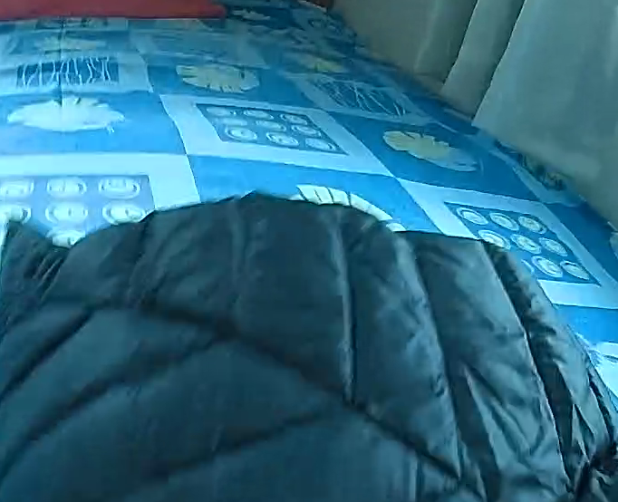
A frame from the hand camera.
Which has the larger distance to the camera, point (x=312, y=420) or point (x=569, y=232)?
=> point (x=569, y=232)
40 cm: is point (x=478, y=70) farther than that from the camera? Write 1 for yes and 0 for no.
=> 1
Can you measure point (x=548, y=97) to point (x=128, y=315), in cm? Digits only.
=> 71.9
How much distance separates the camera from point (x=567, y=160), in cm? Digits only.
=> 73.7
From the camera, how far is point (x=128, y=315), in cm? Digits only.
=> 18.7
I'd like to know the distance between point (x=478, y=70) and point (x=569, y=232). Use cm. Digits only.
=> 34.3
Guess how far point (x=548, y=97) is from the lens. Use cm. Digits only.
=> 72.4
